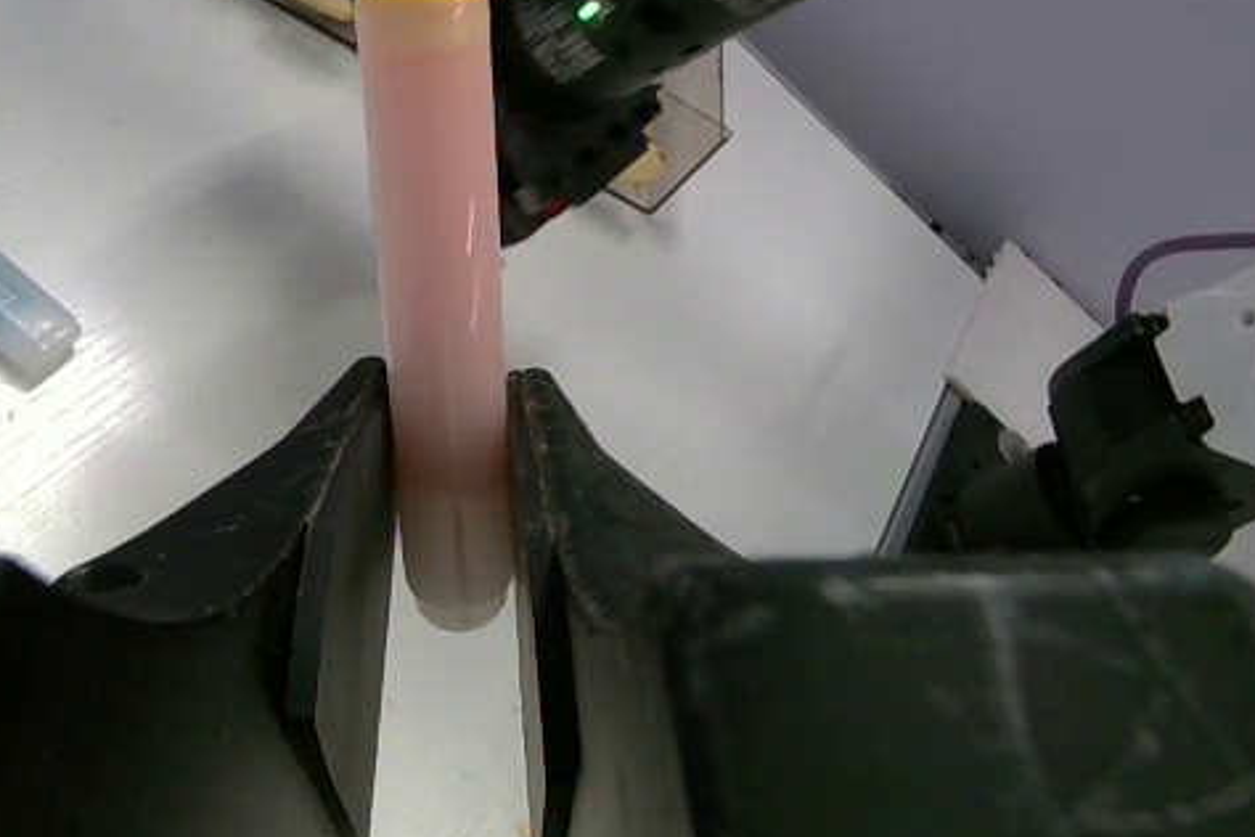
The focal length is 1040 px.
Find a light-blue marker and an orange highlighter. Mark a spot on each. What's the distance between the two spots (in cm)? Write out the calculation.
Light-blue marker: at (14, 316), depth: about 31.9 cm
Orange highlighter: at (424, 46), depth: about 11.2 cm
Gap in the image plane: about 14.6 cm
Depth gap = 31.9 - 11.2 = 20.7 cm
Distance = sqrt(gap in the image plane^2 + depth gap^2) = sqrt(14.6^2 + 20.7^2) = 25.3 cm
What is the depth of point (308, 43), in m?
0.48
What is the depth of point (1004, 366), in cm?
62.6
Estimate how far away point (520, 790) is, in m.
0.03
